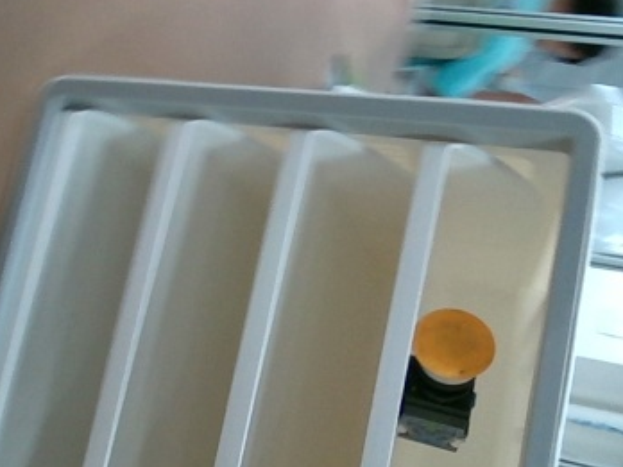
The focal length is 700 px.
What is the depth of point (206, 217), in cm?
38.0
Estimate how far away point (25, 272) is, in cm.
37.1
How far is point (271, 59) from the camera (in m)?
0.708
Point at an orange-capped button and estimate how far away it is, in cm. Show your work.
Position in the image: (452, 364)
Edge pixels: (453, 308), (453, 383)
Size in pixels = 383 - 308 = 75 px
True size: about 3.6 cm
Distance = focal length * true size / size in pixels = 700 * 3.6 / 75 = 33.6 cm
